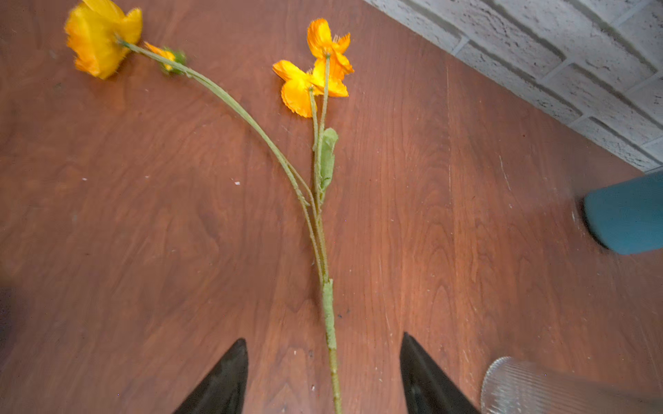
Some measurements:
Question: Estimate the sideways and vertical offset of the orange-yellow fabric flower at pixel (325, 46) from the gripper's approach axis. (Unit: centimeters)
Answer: right by 0.4 and up by 12.4

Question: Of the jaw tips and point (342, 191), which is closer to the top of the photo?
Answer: point (342, 191)

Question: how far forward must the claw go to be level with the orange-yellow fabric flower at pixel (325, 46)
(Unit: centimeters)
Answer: 20.9

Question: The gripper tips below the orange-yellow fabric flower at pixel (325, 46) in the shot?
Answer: yes

